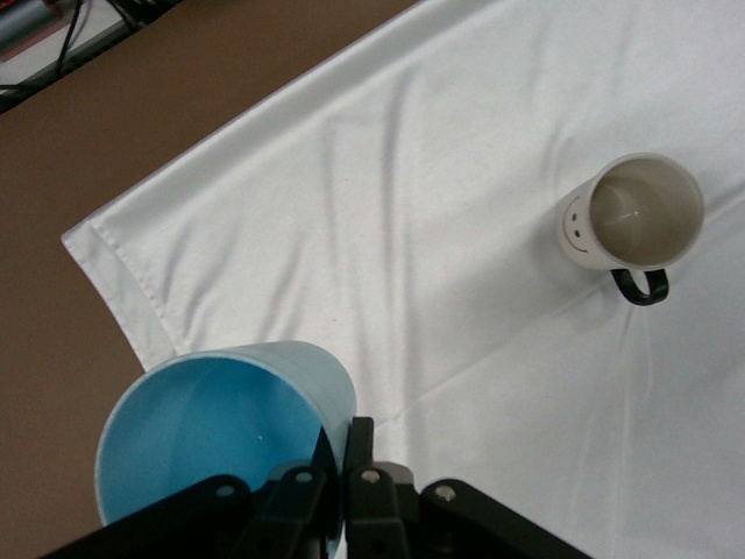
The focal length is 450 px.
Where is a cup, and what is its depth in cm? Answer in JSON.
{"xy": [634, 218], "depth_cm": 43.6}
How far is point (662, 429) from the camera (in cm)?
43.9
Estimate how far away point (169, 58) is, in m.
0.47
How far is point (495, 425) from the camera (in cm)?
45.0
